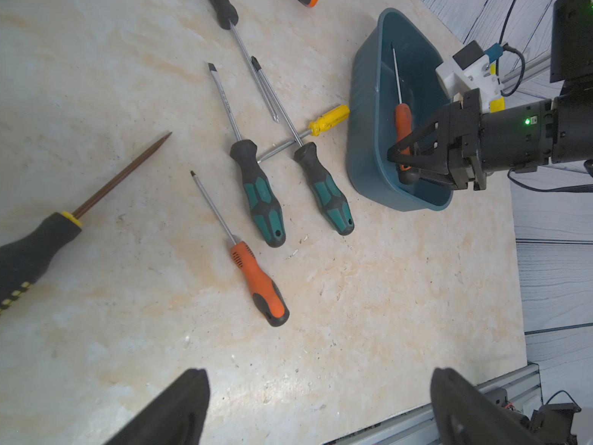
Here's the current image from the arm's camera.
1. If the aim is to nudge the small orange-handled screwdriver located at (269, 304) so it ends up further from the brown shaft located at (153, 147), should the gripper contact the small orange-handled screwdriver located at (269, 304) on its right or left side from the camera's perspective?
left
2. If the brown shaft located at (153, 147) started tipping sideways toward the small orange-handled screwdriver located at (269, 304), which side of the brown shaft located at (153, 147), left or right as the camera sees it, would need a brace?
right
